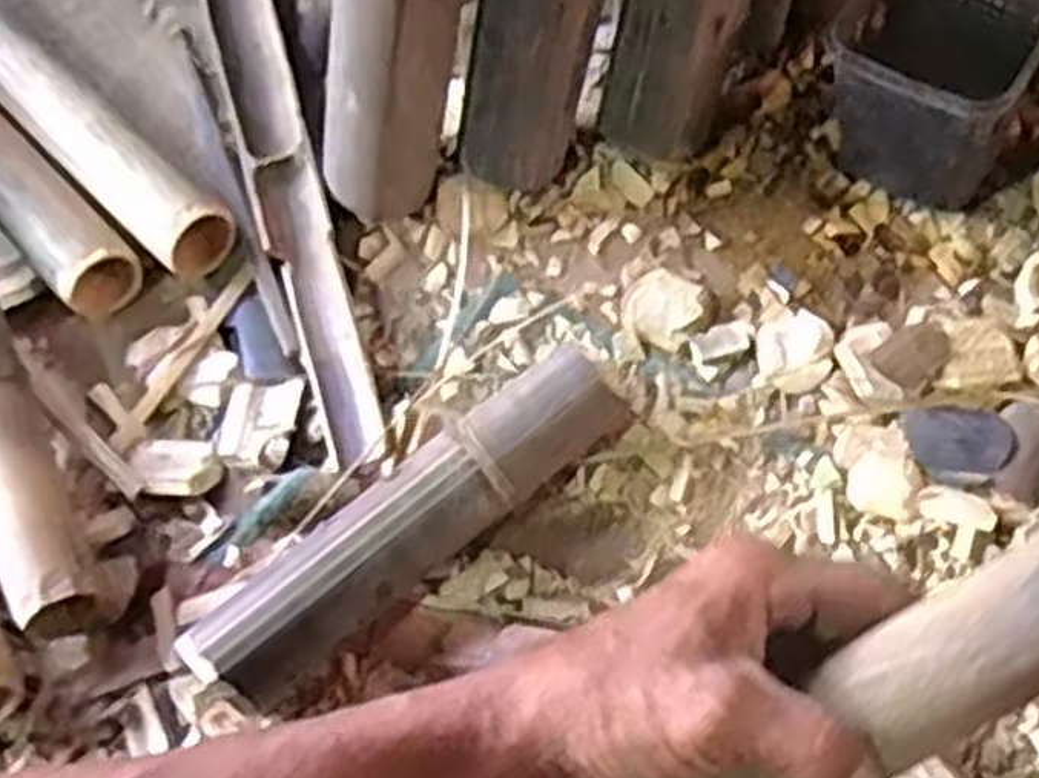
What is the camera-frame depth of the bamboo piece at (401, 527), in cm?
64.4
